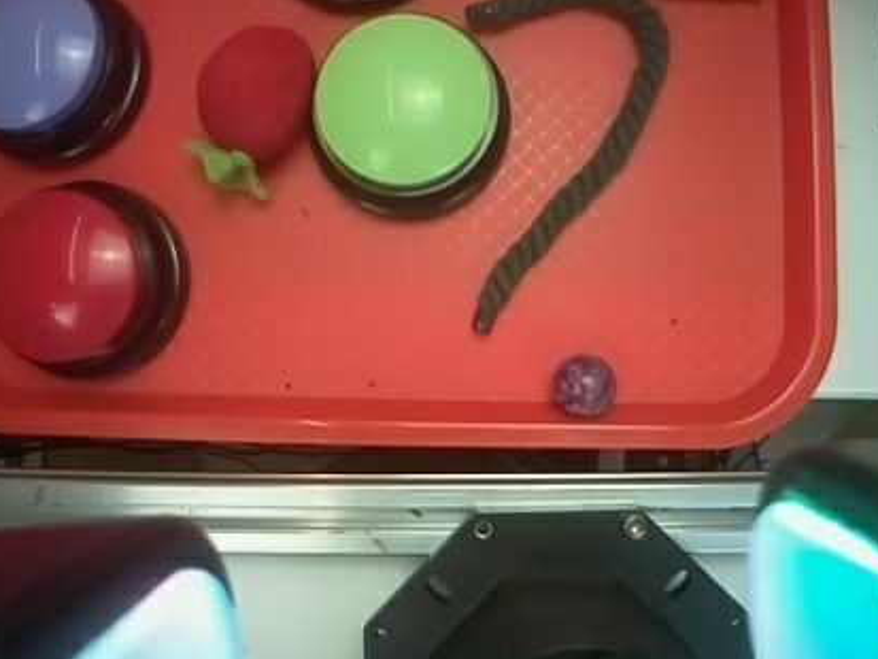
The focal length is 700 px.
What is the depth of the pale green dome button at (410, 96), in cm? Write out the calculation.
True size ≈ 8.3 cm
Edges: (410, 13), (410, 215)
Apparent size = 215 - 13 = 202 px
Depth = focal length * true size / apparent size = 700 * 8.3 / 202 = 28.8 cm
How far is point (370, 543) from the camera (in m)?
0.295
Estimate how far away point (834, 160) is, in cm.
30.7
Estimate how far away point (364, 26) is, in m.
0.283
